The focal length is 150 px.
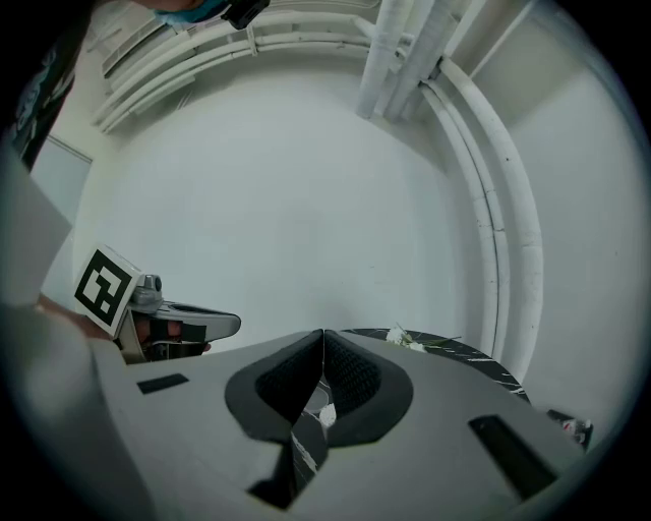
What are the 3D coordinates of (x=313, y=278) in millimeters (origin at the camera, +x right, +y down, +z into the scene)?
(-56, 90, 692)

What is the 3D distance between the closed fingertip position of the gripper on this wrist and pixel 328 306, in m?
0.606

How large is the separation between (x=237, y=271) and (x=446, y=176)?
1301mm

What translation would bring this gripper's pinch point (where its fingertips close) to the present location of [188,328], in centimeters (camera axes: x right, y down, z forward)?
(-12.7, 1.5, 0.6)

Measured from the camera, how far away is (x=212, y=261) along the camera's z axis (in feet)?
2.196

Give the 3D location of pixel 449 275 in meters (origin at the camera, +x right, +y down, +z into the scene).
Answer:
(0.680, 0.092, 0.715)

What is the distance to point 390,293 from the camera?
70.1 cm

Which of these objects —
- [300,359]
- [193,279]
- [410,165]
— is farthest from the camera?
[410,165]

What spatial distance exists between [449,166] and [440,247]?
51.8 cm

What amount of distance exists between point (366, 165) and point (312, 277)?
25.58 inches

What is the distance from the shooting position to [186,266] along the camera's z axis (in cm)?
65.5

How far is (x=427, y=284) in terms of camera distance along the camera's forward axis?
0.709m

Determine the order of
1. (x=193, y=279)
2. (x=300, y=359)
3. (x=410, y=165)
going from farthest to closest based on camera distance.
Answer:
(x=410, y=165) → (x=193, y=279) → (x=300, y=359)

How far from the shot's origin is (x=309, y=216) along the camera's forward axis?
70.5cm

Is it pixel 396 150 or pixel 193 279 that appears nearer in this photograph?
pixel 193 279

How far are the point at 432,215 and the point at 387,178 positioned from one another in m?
0.324

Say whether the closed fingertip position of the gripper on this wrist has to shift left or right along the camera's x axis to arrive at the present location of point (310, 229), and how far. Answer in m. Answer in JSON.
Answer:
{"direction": "left", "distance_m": 0.064}

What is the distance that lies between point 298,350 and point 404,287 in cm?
75.4

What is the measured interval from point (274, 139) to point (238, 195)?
0.383 m

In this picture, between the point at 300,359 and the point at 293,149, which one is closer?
the point at 300,359

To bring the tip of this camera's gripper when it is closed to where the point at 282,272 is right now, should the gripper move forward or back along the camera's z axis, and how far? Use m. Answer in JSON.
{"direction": "forward", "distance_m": 0.576}

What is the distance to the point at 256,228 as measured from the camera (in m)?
0.683

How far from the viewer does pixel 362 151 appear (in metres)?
0.741

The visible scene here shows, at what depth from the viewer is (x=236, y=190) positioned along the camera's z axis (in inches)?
27.07

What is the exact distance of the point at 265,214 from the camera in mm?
689

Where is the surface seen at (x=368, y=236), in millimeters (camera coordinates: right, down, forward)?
(204, -105, 716)

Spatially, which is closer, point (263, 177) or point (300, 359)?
point (300, 359)
